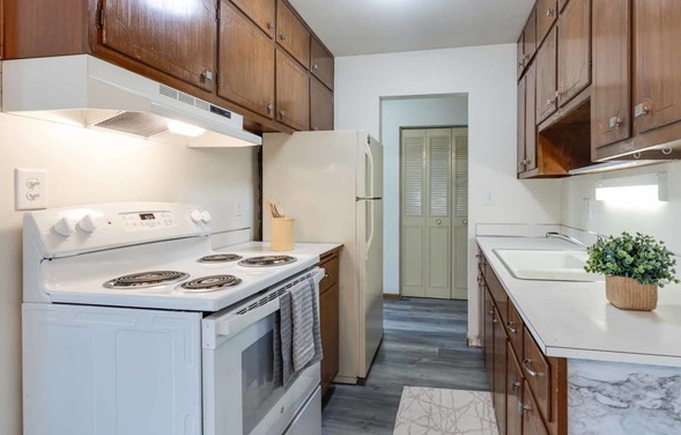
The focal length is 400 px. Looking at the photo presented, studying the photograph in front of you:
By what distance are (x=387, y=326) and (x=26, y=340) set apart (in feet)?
9.61

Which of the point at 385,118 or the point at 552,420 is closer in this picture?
the point at 552,420

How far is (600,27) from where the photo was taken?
1.40m

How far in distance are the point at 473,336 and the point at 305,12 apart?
2684 millimetres

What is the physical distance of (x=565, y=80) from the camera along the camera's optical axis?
1.79 metres

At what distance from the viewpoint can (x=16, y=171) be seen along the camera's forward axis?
1226 mm

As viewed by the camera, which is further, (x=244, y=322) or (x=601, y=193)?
(x=601, y=193)

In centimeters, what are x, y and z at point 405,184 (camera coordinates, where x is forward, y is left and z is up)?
(474, -77, 39)

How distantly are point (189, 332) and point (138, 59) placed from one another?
873 mm

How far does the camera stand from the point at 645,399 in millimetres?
913

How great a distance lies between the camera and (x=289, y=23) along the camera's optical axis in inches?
99.1

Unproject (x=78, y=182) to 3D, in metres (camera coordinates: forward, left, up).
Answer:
(1.44, 0.92, 0.13)

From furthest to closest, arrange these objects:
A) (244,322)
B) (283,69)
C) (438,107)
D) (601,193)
(438,107) → (283,69) → (601,193) → (244,322)

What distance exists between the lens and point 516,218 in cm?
307

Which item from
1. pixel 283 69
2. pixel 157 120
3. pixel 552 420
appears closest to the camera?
pixel 552 420

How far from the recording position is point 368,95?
332 cm

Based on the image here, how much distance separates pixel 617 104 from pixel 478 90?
1995 mm

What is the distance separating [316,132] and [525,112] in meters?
1.44

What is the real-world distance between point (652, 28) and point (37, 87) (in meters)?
1.70

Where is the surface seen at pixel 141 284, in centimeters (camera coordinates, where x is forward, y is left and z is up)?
(128, 62, -21)

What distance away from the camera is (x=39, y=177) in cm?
130

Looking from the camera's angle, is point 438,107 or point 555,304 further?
point 438,107

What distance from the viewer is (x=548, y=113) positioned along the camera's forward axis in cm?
210
